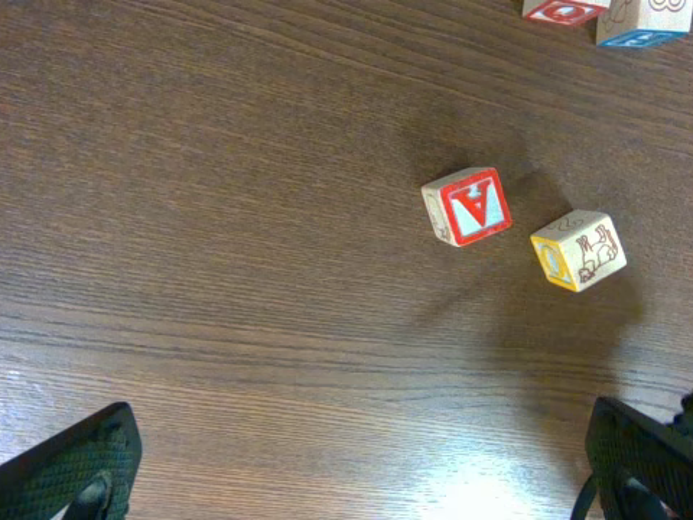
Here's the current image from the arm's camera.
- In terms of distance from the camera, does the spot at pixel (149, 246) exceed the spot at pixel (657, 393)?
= no
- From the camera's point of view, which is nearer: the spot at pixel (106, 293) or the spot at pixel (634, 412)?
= spot at pixel (634, 412)
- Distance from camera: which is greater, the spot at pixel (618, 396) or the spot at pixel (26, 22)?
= spot at pixel (618, 396)
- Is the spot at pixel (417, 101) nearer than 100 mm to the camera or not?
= no
